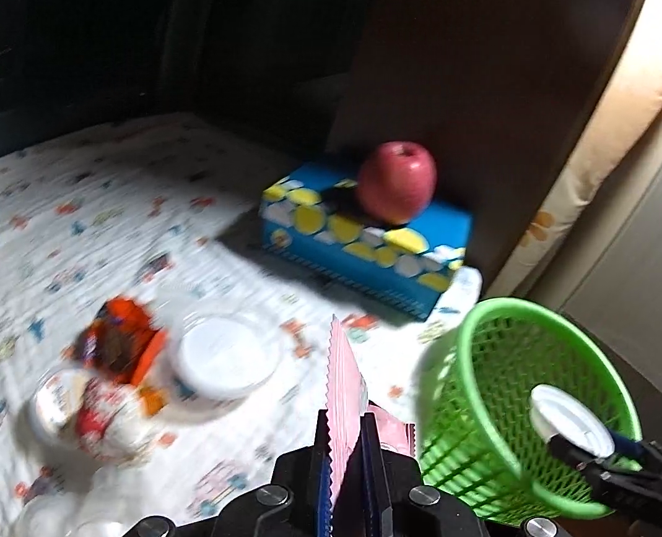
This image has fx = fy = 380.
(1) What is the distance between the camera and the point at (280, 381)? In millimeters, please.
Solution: About 324 millimeters
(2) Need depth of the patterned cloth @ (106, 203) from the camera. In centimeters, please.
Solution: About 47.0 centimeters
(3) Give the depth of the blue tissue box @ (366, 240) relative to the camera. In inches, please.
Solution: About 15.4 inches
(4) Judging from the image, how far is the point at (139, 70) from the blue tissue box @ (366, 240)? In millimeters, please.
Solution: About 653 millimeters
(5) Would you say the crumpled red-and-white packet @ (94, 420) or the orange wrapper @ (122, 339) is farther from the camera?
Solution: The orange wrapper
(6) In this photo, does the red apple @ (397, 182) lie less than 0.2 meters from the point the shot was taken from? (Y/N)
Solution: N
